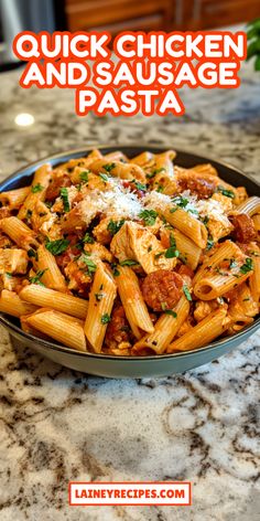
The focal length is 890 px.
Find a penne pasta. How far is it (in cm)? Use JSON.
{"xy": [99, 307], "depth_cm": 48.7}
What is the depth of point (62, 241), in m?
0.526
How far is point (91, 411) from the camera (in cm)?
49.1
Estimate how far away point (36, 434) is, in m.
0.481
